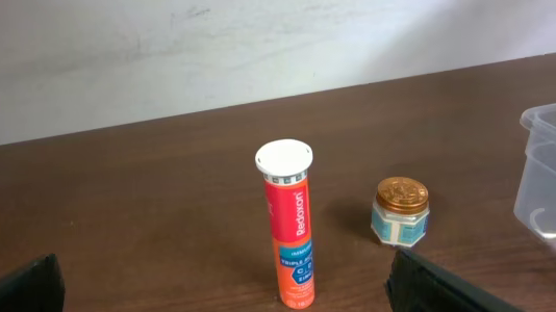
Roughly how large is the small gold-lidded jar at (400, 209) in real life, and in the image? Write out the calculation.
Real size ≈ 5.7 cm
Edges: (396, 244), (404, 178)
Size in the image = √((404 - 396)² + (244 - 178)²) = 66 px
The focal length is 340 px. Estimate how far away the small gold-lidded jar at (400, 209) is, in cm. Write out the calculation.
Depth = focal length × real size / size in the image = 340 × 5.7 / 66 = 29.4 cm
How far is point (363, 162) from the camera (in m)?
0.411
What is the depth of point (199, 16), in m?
0.559
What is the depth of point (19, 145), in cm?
65.8
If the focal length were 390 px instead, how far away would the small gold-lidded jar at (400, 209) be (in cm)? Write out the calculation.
Depth = focal length × real size / size in the image = 390 × 5.7 / 66 = 33.7 cm
